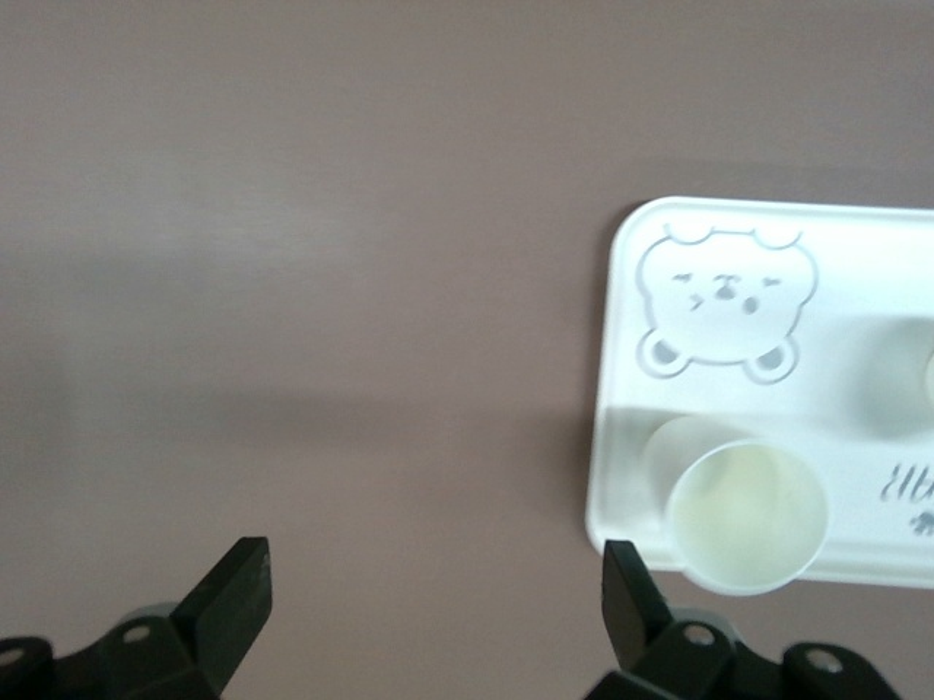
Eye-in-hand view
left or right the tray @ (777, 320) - Right.
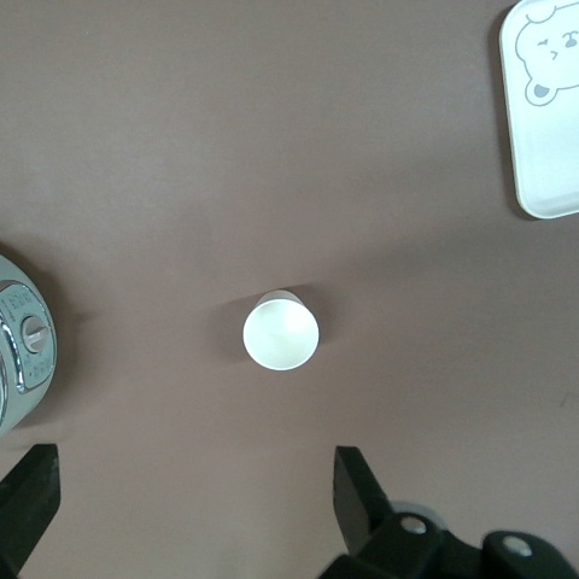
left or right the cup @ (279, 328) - Right.
